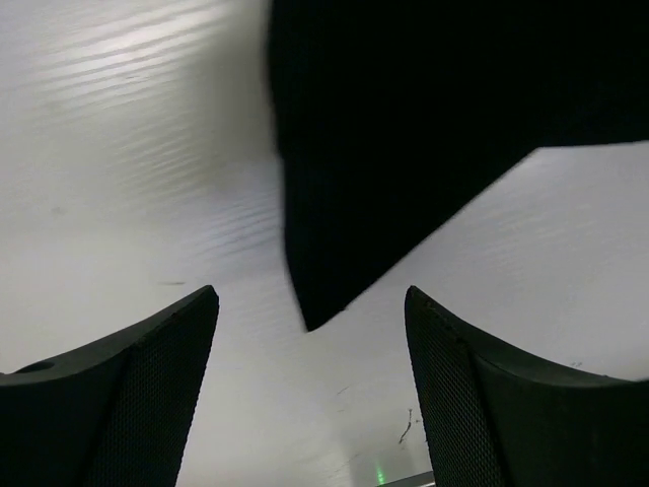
Query: what's the real distance the surface at x=448, y=297 to the surface at x=132, y=177
Give it in millimeters.
Result: 170
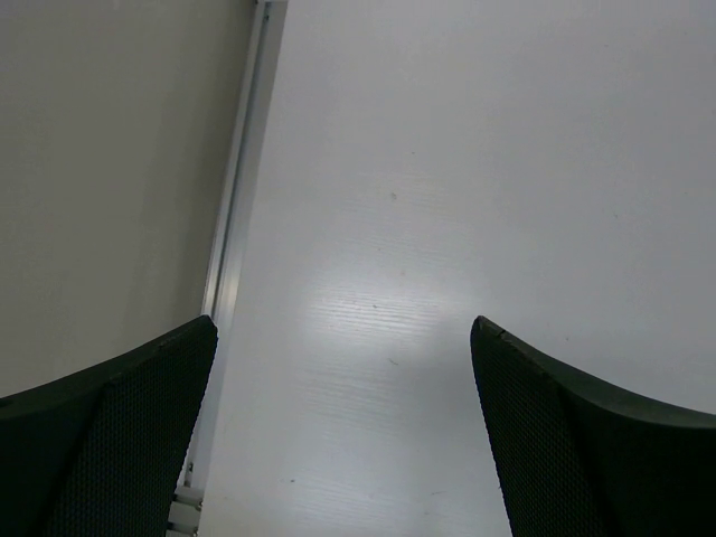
Query: what's the real distance the surface at x=582, y=226 to the surface at x=131, y=317
Give it in millimeters.
Result: 484
